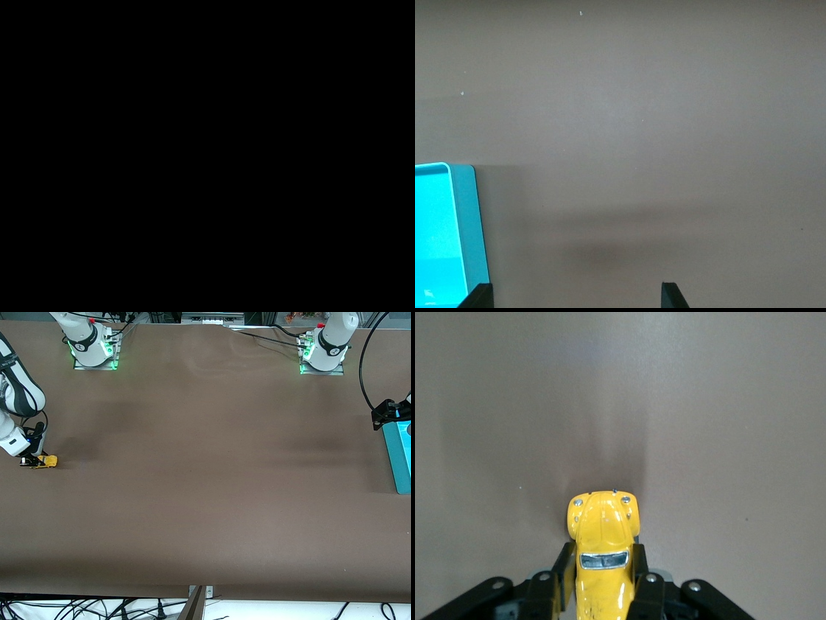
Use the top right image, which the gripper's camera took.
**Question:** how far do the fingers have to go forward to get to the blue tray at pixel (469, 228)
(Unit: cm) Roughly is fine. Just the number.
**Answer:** 37

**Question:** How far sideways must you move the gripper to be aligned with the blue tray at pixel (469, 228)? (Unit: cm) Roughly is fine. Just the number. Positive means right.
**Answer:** -23

